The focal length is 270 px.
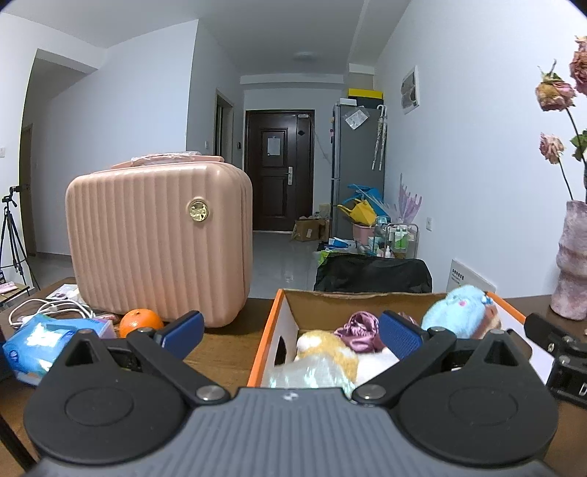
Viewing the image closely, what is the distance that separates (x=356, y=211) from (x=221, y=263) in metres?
2.32

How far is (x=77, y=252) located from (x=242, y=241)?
27.9 centimetres

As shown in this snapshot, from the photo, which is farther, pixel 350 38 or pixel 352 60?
pixel 352 60

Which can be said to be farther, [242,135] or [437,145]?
[242,135]

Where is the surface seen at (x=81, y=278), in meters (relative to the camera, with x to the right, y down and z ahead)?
(-0.349, 0.054, 0.353)

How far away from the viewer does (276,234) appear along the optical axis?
455.3cm

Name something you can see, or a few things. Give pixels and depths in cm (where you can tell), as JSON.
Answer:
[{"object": "light blue plush", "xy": [458, 309], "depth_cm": 22.9}, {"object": "yellow-and-white plush", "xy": [329, 348]}, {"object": "purple satin scrunchie", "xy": [361, 329], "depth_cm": 32.3}, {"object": "orange-edged cardboard box", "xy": [274, 330], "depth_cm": 27.4}, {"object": "pink ribbed case", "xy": [159, 243], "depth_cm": 33.4}, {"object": "tissue pack", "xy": [48, 339]}]

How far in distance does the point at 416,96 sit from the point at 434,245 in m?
1.12

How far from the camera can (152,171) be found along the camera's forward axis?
0.31m

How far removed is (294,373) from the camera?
17.8 centimetres

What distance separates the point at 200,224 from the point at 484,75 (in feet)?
4.44

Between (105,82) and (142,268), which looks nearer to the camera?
(142,268)

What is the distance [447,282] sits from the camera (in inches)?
52.40

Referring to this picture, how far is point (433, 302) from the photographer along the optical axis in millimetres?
352

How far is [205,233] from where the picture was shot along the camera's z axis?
0.33m

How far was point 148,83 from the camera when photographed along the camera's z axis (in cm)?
217.9

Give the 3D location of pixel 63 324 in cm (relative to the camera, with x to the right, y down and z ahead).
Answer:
(-26.8, 9.2, 22.8)

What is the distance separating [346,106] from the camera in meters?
2.60
